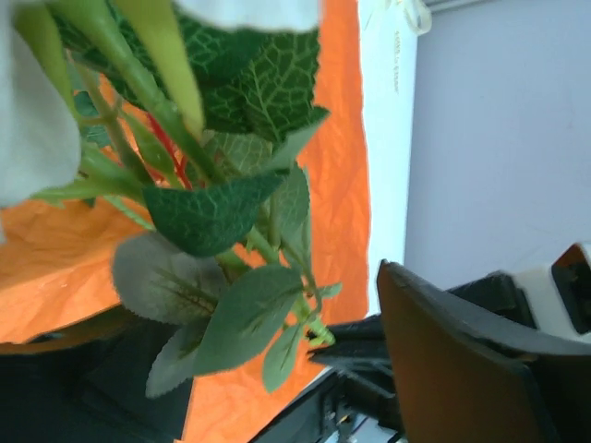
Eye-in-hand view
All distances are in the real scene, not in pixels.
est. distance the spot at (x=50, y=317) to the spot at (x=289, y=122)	0.21 m
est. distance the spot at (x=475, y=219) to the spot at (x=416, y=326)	0.76 m
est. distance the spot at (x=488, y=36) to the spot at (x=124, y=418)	0.90 m
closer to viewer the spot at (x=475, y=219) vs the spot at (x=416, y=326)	the spot at (x=416, y=326)
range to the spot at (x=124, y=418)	0.08 m
